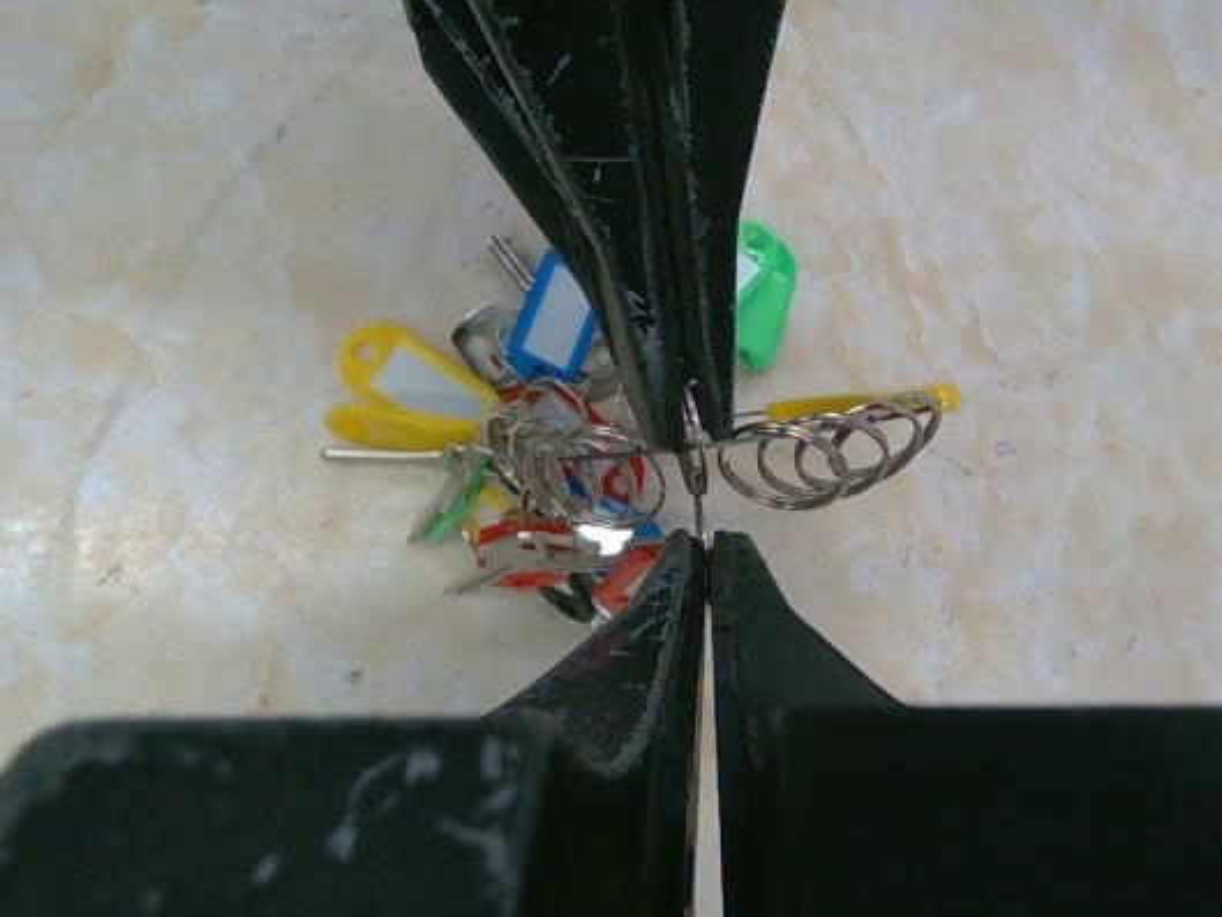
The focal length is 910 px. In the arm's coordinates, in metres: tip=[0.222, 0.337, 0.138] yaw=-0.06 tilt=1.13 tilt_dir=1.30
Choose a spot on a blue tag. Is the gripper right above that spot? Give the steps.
Blue tag: pixel (550, 338)
Spot straight below the gripper: (540, 579)
Error right in the picture ≈ -0.002 m
Error up in the picture ≈ 0.069 m
Picture right, in the arm's axes = (cos(yaw), sin(yaw)) = (cos(-0.06), sin(-0.06)) = (0.998, -0.060)
Picture up, in the arm's axes = (-sin(yaw), cos(yaw)) = (0.060, 0.998)
Move = error right · picture right + error up · picture up = -0.002 · (0.998, -0.060) + 0.069 · (0.060, 0.998) = (0.002, 0.069) m
Target = tip + move = (0.222, 0.337) + (0.002, 0.069) = (0.224, 0.406) m
Distance to move = √(0.002² + 0.069²) = 0.069 m
Lined up (within 0.02 m)? 0.069 ≥ 0.02, so no
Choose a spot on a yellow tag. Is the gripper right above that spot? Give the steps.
Yellow tag: pixel (398, 373)
Spot straight below the gripper: (540, 579)
Error right in the picture ≈ -0.042 m
Error up in the picture ≈ 0.056 m
Picture right, in the arm's axes = (cos(yaw), sin(yaw)) = (cos(-0.06), sin(-0.06)) = (0.998, -0.060)
Picture up, in the arm's axes = (-sin(yaw), cos(yaw)) = (0.060, 0.998)
Move = error right · picture right + error up · picture up = -0.042 · (0.998, -0.060) + 0.056 · (0.060, 0.998) = (-0.039, 0.058) m
Target = tip + move = (0.222, 0.337) + (-0.039, 0.058) = (0.183, 0.395) m
Distance to move = √((-0.039)² + 0.058²) = 0.070 m
Lined up (within 0.02 m)? 0.070 ≥ 0.02, so no
